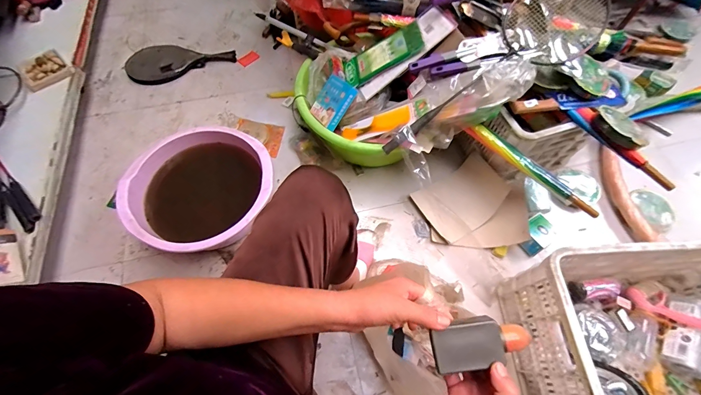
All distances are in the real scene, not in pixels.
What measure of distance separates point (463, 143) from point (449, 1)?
0.424 m

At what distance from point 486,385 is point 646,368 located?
2.415 ft

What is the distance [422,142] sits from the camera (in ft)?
2.768

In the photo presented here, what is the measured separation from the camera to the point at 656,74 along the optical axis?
3.838 feet

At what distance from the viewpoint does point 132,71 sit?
4.168 ft

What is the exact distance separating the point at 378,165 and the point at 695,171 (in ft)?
3.451

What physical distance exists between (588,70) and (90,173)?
148.5cm

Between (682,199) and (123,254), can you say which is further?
(682,199)

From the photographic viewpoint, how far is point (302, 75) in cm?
101.7

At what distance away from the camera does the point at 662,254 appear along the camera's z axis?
2.245 ft

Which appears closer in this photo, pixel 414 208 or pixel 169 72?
pixel 414 208

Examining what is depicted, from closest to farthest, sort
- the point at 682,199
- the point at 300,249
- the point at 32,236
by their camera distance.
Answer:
the point at 300,249 → the point at 32,236 → the point at 682,199

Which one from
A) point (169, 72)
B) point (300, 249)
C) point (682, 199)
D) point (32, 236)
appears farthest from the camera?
point (169, 72)

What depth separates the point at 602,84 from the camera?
802mm

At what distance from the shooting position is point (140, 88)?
122.4cm

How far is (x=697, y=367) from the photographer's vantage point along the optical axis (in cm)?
73.0

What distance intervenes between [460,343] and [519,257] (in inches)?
26.81

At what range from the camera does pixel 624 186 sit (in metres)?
0.976

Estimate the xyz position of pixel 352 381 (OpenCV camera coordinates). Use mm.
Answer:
(5, 458, 784)

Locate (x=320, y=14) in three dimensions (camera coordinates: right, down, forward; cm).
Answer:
(-10.3, -62.5, 107.8)

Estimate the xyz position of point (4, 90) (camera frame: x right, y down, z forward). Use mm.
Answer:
(-1144, -352, 1040)

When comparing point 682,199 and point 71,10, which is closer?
point 682,199

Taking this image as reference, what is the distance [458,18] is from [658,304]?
90.9 cm
